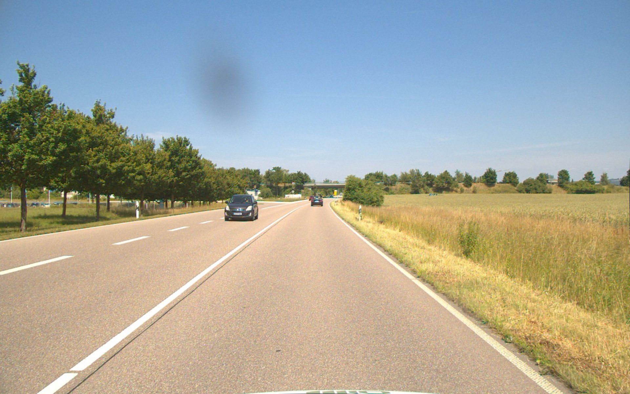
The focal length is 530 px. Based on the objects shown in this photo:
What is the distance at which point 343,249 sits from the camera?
597 inches

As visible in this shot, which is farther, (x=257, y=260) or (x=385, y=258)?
(x=385, y=258)

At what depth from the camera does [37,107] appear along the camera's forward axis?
28.9 metres

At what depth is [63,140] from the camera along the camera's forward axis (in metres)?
27.7

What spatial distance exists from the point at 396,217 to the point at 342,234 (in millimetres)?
7434

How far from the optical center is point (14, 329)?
597 cm

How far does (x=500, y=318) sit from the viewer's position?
249 inches

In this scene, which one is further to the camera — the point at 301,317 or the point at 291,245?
the point at 291,245

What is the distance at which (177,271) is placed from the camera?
1038cm

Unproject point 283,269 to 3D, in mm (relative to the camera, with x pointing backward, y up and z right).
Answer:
(-11016, -1489, -757)

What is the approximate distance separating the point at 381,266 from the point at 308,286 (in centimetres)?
311

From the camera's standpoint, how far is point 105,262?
11.8 meters

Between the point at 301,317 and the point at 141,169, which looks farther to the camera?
the point at 141,169

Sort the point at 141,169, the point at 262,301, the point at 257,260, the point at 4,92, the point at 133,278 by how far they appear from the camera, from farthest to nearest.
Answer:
the point at 141,169 > the point at 4,92 > the point at 257,260 > the point at 133,278 > the point at 262,301

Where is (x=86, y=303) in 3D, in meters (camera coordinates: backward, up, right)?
(-7.38, -1.46, -3.26)

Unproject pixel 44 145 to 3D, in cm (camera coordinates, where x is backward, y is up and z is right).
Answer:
(-2747, 236, -1429)

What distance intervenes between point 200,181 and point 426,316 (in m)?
54.3

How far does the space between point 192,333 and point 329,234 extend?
1499cm

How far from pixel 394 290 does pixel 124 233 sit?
1430cm

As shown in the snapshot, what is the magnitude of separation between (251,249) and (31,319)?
8678 millimetres

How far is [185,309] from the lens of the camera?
7082 mm

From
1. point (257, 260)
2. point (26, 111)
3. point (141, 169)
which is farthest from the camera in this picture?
point (141, 169)

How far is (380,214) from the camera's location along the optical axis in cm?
3490
